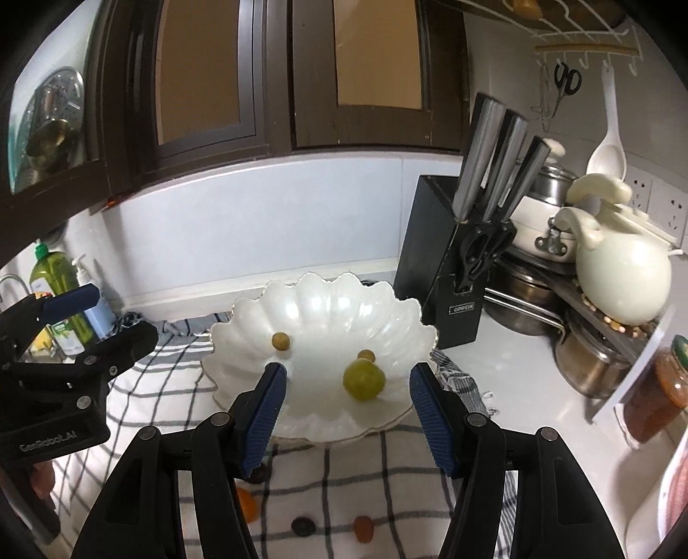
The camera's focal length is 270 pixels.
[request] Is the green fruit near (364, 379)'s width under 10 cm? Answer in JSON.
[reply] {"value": true}
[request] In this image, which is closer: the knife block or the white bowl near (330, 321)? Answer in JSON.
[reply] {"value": "knife block"}
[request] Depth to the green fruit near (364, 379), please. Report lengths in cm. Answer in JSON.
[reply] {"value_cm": 27.8}
